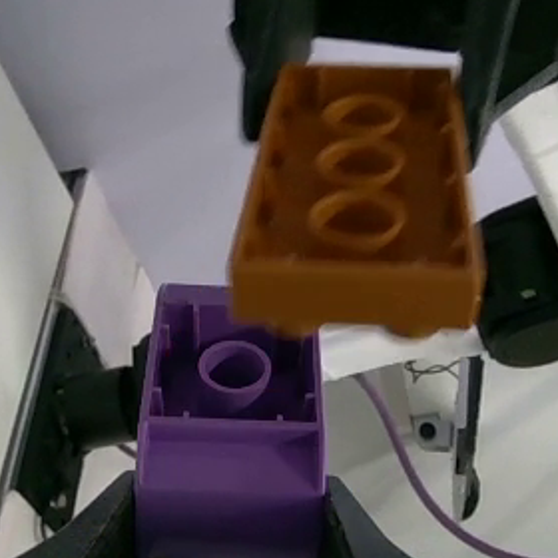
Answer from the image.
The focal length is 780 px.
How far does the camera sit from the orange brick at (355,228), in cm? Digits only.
10.7

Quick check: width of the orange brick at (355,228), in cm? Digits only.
3.1

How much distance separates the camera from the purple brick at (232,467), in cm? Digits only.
12.8

